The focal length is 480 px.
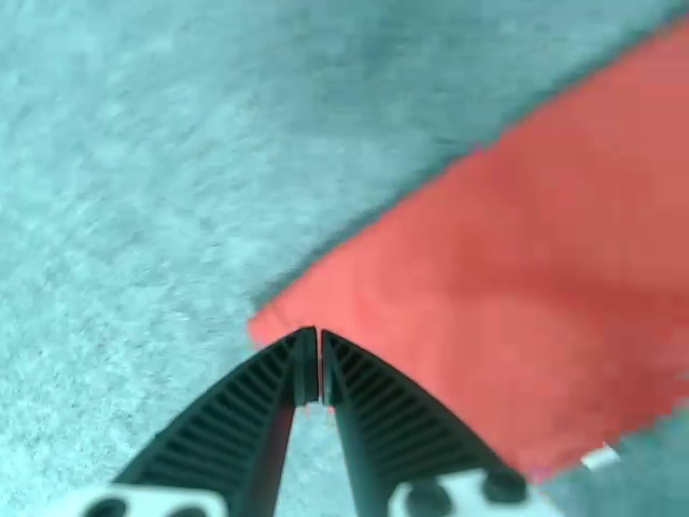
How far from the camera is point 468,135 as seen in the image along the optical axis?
200mm

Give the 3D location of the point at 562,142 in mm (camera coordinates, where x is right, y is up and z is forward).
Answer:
(88, 47, 196)

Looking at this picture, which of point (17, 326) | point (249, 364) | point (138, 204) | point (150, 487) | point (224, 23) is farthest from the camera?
point (17, 326)

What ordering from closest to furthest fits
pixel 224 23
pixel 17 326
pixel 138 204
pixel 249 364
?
pixel 249 364
pixel 224 23
pixel 138 204
pixel 17 326

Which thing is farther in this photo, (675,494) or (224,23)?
(675,494)

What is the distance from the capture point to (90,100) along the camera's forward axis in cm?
21.3

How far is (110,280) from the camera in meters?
0.233

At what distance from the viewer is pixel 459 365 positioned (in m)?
0.225

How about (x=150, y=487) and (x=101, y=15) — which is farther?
(x=101, y=15)

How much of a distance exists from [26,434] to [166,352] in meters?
0.099

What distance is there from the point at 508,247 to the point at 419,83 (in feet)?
0.256

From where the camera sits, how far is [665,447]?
225 mm

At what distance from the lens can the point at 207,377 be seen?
24.0 centimetres

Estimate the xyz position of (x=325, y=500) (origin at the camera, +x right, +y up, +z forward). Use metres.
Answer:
(-0.009, -0.124, 0.252)

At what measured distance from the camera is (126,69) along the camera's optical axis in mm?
208

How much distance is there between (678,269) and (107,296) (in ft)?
0.842

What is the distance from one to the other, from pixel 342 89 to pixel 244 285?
98 mm

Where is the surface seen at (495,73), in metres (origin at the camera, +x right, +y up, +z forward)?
(0.060, 0.073, 0.193)

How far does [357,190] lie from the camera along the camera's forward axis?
0.691 feet

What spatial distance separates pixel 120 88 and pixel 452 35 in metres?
0.141

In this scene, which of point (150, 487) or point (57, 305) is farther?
point (57, 305)

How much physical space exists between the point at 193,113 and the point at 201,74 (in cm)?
1.6

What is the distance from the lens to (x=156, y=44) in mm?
204
